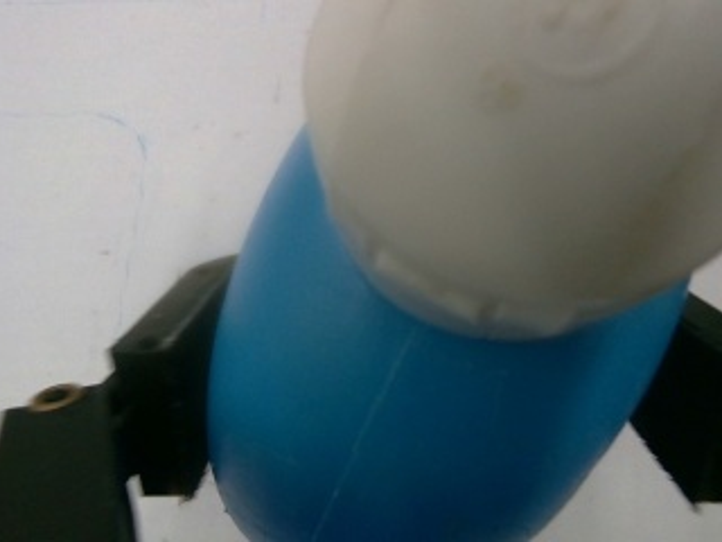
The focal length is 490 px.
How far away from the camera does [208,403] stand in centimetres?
8.2

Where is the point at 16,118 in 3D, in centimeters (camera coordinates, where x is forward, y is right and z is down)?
(25.7, -17.9, -7.9)

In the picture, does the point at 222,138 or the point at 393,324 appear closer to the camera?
the point at 393,324

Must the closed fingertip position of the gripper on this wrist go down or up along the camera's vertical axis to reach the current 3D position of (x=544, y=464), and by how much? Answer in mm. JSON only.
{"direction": "down", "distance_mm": 20}

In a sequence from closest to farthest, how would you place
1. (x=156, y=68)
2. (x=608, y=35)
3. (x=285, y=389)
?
(x=608, y=35) → (x=285, y=389) → (x=156, y=68)

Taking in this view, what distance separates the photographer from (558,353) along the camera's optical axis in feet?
0.213

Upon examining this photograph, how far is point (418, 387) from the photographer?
0.214ft

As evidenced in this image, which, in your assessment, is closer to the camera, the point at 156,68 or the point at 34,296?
the point at 34,296

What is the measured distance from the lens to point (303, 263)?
2.75 inches

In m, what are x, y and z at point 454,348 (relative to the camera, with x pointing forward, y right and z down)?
(0.064, 0.012, 0.010)

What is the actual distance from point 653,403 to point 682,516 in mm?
145

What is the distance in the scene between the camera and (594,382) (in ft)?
0.220

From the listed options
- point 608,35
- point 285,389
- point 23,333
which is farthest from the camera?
point 23,333

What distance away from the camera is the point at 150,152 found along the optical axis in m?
0.248

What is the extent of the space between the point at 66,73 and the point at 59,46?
19 mm

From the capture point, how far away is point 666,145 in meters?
0.048

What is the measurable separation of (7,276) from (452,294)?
0.254 metres

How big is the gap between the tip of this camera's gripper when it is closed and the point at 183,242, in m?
0.156

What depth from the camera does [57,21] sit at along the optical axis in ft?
0.891

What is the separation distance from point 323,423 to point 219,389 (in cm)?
2.0

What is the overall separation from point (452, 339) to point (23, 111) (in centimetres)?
28.6

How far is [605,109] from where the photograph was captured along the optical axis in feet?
0.154

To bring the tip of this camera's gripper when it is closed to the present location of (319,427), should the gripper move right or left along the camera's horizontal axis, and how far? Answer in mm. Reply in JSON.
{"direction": "left", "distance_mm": 18}

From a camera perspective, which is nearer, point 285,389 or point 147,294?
point 285,389

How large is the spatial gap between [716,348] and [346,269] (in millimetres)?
60

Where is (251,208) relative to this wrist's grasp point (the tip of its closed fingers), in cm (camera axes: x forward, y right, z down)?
(12.3, -6.4, -3.7)

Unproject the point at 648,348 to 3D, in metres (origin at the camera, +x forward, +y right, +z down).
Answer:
(0.072, 0.043, 0.012)
